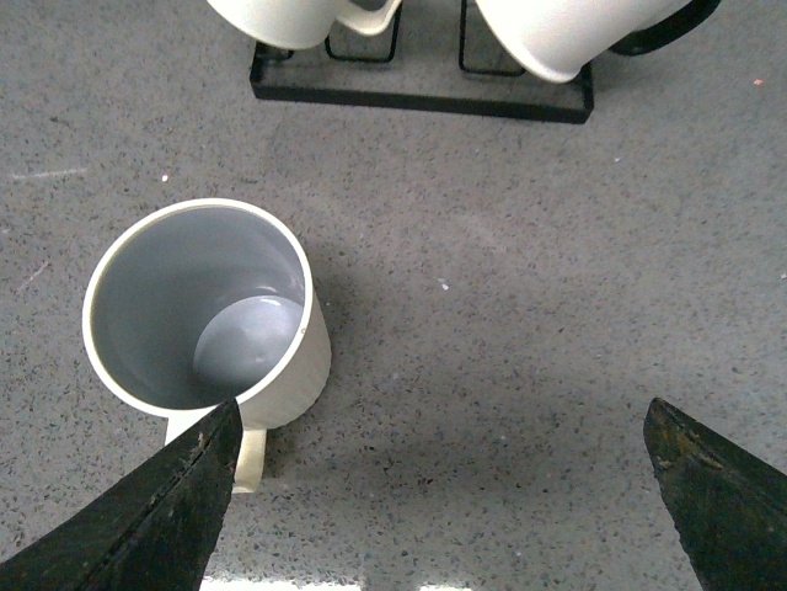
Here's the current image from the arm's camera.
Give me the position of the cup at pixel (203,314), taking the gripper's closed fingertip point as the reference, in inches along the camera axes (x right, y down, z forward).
(-4.3, -0.6, 6.2)
